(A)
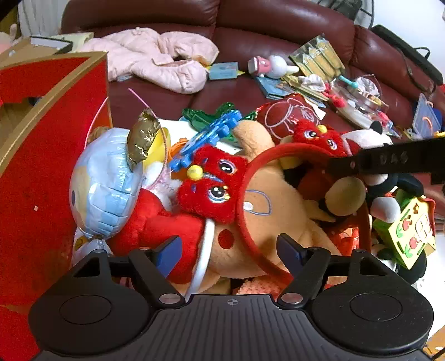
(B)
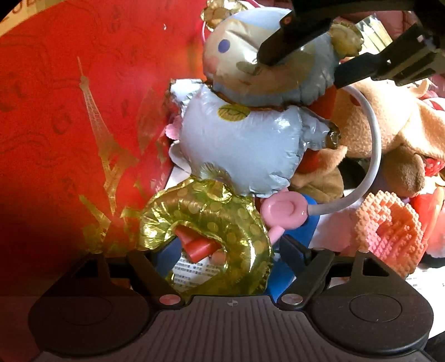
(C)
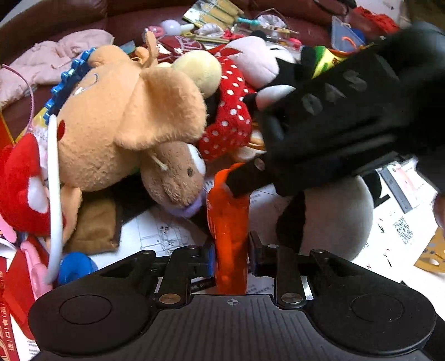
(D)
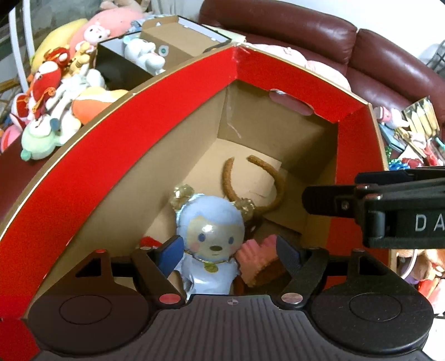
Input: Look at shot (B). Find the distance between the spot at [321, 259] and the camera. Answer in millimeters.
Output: Roughly 85 mm.
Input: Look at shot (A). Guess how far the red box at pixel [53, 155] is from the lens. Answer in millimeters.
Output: The red box at pixel [53, 155] sits about 131 mm away.
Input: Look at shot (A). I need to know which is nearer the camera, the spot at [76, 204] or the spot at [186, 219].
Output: That's the spot at [76, 204].
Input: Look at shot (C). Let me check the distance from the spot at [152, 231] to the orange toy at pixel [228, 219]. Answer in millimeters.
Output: Approximately 103 mm.
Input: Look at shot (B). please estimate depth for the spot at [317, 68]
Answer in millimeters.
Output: Estimated at 112 mm.
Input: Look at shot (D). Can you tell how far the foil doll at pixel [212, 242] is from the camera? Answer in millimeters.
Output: Somewhere near 276 mm.
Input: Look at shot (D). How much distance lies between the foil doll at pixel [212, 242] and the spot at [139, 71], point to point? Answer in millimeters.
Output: Roughly 540 mm in a straight line.
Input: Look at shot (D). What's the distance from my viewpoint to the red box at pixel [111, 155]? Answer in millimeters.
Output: The camera is 179 mm from the red box at pixel [111, 155].
